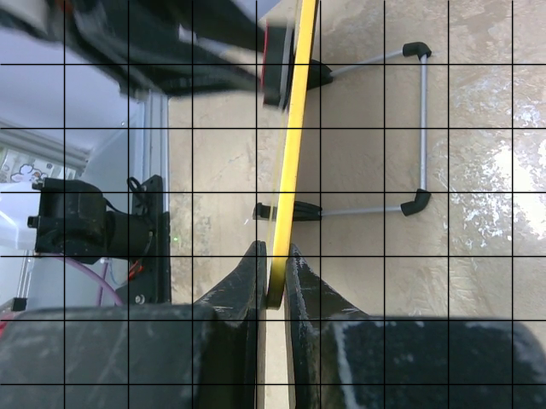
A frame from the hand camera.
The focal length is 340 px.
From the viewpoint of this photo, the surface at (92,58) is 6.8 inches away.
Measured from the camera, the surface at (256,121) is 16.3 inches away.
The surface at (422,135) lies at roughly 10.9 inches from the camera.
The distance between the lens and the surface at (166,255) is 18.0 inches.
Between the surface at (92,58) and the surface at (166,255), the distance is 12.7 inches.
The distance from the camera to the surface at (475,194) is 9.5 inches.
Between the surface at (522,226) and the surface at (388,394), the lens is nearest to the surface at (388,394).
